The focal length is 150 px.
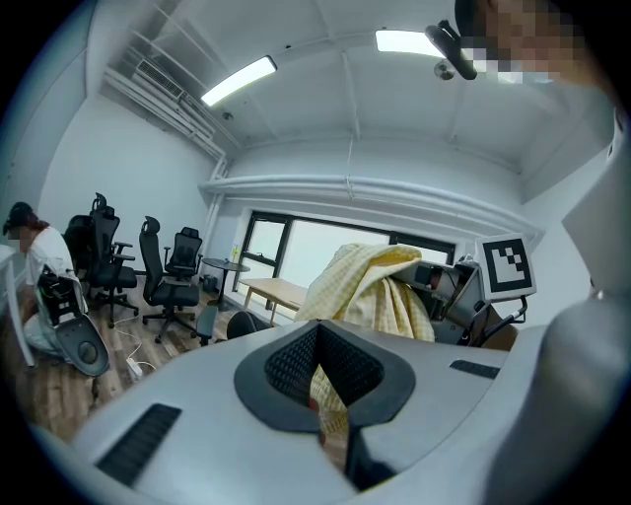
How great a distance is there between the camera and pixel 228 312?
7.238 ft

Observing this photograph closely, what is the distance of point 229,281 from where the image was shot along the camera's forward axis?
285.5 cm

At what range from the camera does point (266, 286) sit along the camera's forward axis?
5.270 feet

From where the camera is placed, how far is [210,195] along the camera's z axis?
2.92 metres

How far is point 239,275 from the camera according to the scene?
2982 millimetres

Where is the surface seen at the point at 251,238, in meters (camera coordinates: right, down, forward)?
(-1.385, -0.266, 3.030)

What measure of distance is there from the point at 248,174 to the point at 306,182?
1.75 m

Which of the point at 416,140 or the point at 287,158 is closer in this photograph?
the point at 416,140

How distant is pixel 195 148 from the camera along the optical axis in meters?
2.24

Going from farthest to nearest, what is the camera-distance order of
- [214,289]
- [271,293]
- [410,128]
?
[214,289] → [410,128] → [271,293]

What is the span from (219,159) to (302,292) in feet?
10.95

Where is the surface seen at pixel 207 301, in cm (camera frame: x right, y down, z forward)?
(-198.6, 92.6, 228.0)

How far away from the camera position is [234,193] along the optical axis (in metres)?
2.94

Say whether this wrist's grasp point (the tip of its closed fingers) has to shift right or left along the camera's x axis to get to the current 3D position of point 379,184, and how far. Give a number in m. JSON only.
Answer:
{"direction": "right", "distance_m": 0.642}

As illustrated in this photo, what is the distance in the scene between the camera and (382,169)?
1887 millimetres

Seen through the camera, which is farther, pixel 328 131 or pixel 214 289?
pixel 214 289

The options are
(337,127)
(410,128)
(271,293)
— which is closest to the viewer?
(271,293)

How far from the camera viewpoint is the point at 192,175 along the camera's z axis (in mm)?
2393

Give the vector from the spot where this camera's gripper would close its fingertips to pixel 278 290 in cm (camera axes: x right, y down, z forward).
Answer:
(-42.7, 38.6, 146.7)

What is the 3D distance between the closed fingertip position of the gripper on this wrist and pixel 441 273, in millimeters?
151

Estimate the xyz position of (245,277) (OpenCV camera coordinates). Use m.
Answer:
(-1.500, 0.568, 2.915)

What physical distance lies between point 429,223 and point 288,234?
2250 millimetres

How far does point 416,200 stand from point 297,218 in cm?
194.1

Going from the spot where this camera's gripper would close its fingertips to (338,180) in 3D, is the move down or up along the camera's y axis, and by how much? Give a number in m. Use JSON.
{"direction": "up", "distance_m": 0.813}

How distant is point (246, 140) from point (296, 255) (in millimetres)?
2990

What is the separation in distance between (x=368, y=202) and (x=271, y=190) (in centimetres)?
154.7

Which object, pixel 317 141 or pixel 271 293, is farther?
pixel 317 141
